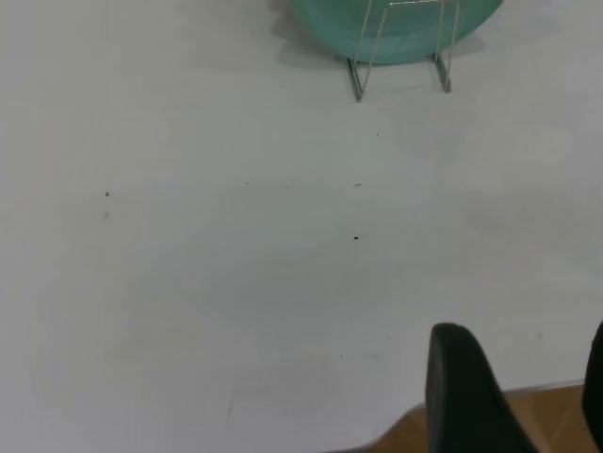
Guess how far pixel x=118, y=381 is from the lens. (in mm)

426 millimetres

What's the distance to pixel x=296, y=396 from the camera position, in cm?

42.1 centimetres

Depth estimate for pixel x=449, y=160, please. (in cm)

51.3 centimetres

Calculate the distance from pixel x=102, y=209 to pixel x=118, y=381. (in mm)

149 millimetres

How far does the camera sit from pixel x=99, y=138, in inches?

20.6 inches

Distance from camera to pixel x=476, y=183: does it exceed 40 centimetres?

yes

